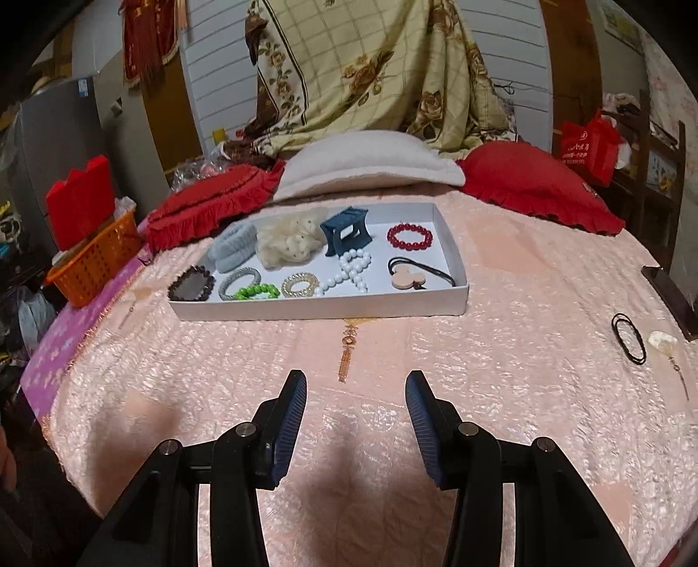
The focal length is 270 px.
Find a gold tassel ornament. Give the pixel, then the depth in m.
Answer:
[346,349], 0.231 m

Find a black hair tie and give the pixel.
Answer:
[628,337]

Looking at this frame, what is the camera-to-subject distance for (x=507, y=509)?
0.112 meters

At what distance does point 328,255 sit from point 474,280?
7.16 inches

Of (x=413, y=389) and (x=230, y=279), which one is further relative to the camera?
(x=230, y=279)

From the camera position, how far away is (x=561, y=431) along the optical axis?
138 mm

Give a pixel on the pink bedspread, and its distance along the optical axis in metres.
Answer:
(502, 305), 0.239 metres

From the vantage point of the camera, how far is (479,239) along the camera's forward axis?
330 millimetres

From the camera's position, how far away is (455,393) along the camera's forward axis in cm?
18.4

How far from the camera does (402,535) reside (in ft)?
0.380

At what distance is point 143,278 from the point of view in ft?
1.345

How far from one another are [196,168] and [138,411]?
105.5 cm

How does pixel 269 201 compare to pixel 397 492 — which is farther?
pixel 269 201

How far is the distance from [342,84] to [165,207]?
78.2 centimetres

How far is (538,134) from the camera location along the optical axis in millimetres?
827

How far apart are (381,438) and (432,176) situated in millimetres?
442

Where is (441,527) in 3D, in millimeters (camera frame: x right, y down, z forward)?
(54, 130, 115)

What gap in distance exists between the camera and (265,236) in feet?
1.167

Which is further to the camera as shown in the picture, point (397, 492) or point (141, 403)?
point (141, 403)

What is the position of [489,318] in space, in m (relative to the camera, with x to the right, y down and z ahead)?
(0.130, 0.008, 0.231)

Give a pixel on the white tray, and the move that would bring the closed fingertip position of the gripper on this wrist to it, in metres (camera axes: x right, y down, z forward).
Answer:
(332, 308), offset (-0.019, -0.038, 0.122)

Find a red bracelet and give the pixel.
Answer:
(409,236)

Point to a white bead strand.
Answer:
[349,273]
